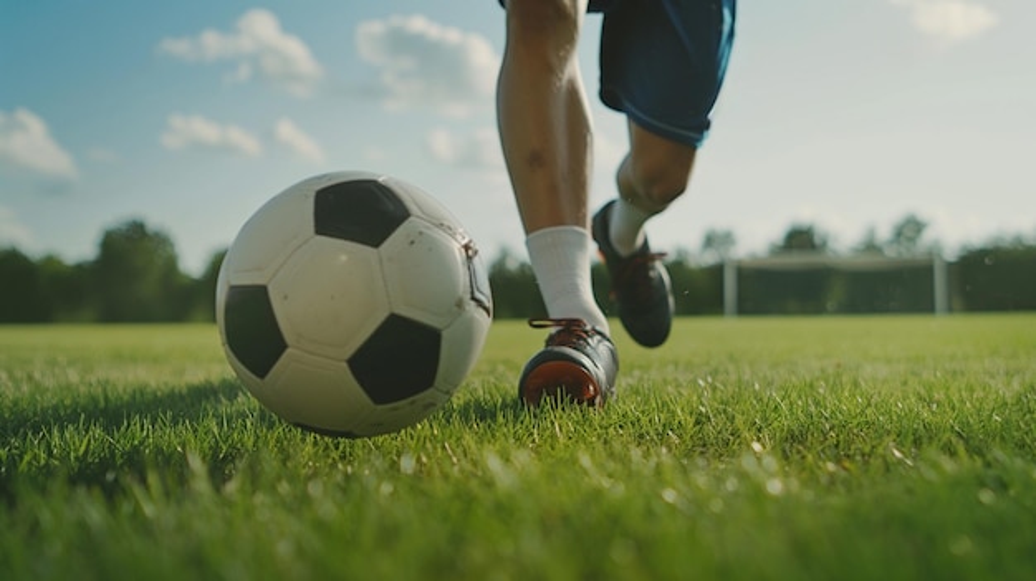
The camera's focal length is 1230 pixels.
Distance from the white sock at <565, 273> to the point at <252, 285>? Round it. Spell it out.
thirty-six centimetres
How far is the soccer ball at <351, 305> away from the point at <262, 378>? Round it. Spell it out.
ten centimetres
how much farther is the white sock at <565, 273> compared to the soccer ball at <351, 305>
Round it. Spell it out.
twenty-seven centimetres
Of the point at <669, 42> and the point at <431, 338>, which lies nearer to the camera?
the point at <431, 338>
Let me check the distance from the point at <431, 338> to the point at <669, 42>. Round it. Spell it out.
fifty-six centimetres
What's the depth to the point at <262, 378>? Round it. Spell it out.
one hundred two centimetres
